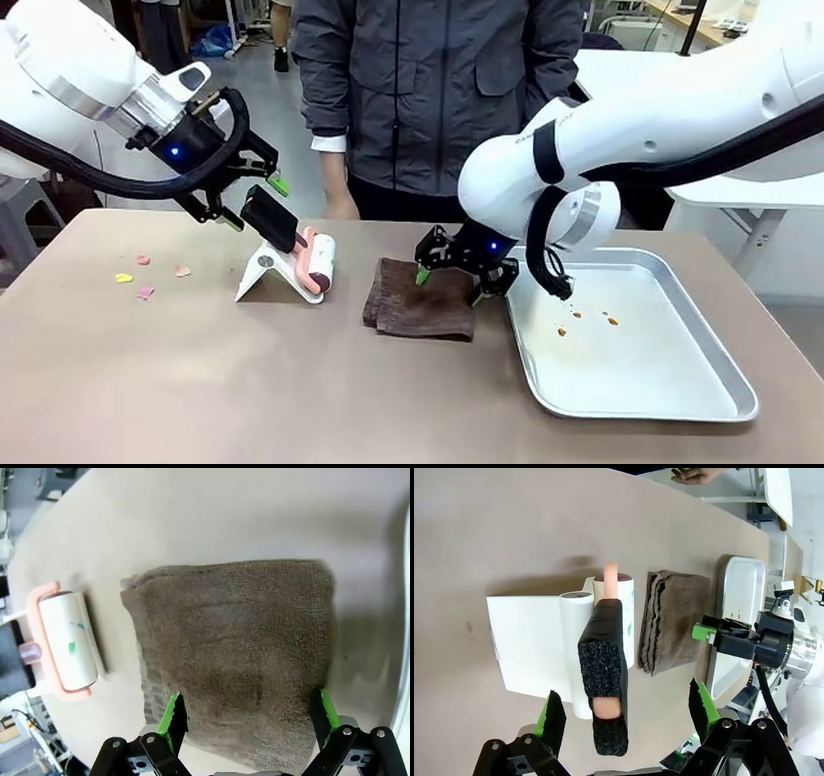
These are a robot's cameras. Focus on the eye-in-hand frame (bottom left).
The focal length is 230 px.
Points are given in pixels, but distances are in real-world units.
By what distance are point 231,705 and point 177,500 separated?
15.7cm

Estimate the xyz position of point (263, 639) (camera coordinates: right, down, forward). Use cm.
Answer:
(3.9, 0.6, 14.2)

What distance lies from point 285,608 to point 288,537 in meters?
0.04

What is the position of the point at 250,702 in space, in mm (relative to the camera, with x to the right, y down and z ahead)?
(35, 52, 159)

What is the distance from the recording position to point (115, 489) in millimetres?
180

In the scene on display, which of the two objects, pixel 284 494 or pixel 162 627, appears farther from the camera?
pixel 162 627

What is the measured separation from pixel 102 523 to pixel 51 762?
2393 millimetres

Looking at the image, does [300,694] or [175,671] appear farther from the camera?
[175,671]

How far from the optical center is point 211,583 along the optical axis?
14.9 cm

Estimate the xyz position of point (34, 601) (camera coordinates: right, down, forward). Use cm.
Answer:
(-17.4, -2.8, 20.0)

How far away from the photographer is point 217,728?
0.18 meters

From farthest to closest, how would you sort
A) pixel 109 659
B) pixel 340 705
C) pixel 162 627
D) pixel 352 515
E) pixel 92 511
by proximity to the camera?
pixel 109 659
pixel 92 511
pixel 162 627
pixel 340 705
pixel 352 515

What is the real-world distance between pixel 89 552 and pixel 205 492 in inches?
5.92

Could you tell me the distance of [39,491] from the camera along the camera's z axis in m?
1.14

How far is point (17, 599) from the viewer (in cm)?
44.4

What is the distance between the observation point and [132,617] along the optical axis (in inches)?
7.61

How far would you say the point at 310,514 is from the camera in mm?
110

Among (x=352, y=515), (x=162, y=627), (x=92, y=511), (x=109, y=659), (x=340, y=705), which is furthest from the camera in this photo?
(x=109, y=659)

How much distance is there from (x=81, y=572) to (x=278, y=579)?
0.724 feet

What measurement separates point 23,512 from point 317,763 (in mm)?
3742

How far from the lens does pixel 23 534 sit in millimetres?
2377

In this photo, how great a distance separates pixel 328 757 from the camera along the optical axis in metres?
0.07
